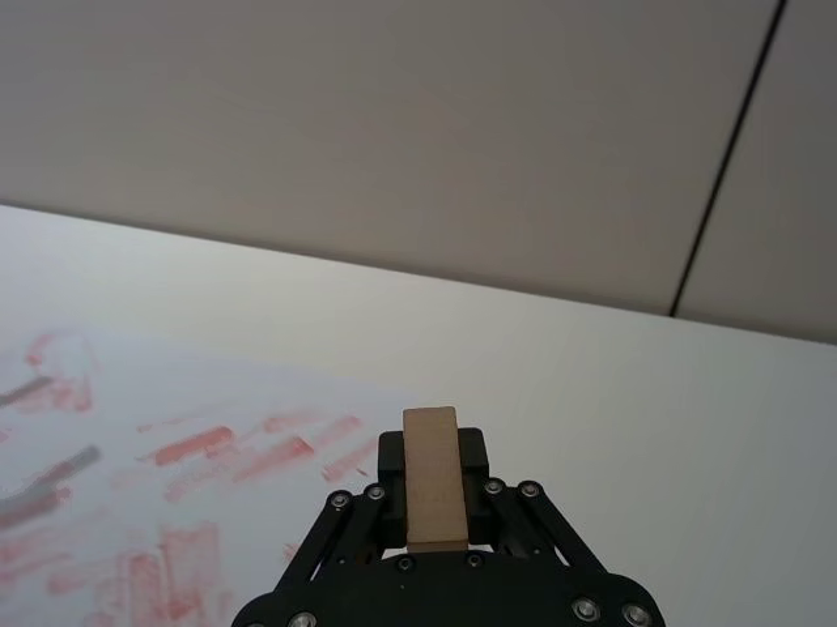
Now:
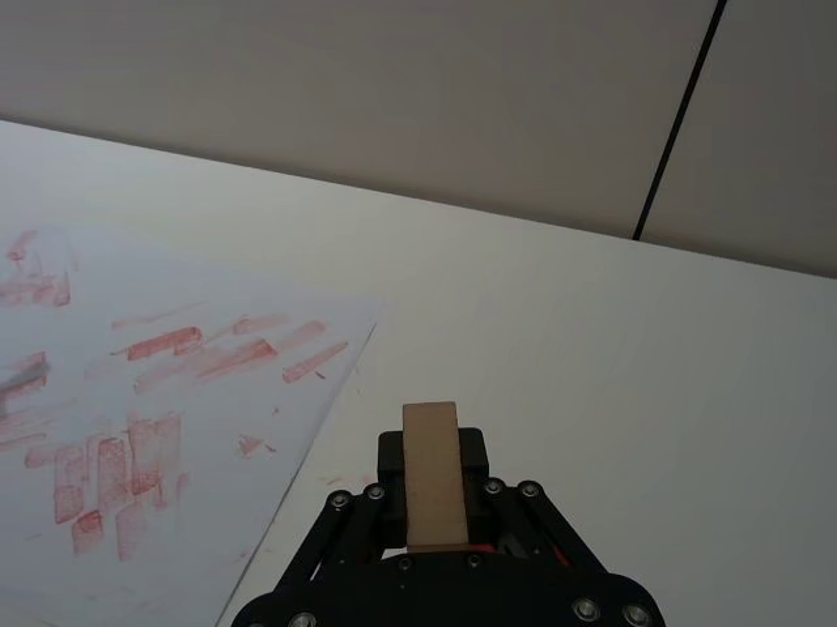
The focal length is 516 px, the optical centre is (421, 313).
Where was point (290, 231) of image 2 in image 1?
[314, 323]
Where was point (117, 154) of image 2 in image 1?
[133, 251]
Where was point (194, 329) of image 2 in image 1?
[224, 429]
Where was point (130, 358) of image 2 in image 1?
[158, 463]
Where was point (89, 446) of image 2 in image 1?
[119, 565]
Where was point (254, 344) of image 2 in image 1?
[289, 442]
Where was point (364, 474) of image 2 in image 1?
hidden
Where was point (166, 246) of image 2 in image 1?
[190, 342]
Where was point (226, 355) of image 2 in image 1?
[261, 456]
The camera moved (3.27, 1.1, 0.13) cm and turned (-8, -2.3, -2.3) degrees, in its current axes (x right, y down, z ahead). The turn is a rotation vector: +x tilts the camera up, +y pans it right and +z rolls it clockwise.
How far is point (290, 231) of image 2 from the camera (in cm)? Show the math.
Same point in image 1: (314, 323)
Lens distortion: small
With the camera's turn undone = (314, 323) rotated by (8, 2.3, 2.3) degrees = (336, 247)
Parallax in x = 336 − 290 = 46 px
Pixels from centre = 336 − 421 = -85 px
Depth = (focal length × move right − pixels from centre × move ahead) / parallax = (516 × 3.27 − (-85) × 0.13) / 46 = (1687.32 − (-11.05)) / 46 = 1698.37 / 46 = 36.9 cm
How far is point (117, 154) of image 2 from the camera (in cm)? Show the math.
Same point in image 1: (133, 251)
Lens distortion: small
With the camera's turn undone = (133, 251) rotated by (8, 2.3, 2.3) degrees = (156, 167)
Parallax in x = 156 − 117 = 39 px
Pixels from centre = 156 − 421 = -265 px
Depth = (focal length × move right − pixels from centre × move ahead) / parallax = (516 × 3.27 − (-265) × 0.13) / 39 = (1687.32 − (-34.45)) / 39 = 1721.77 / 39 = 44.1 cm
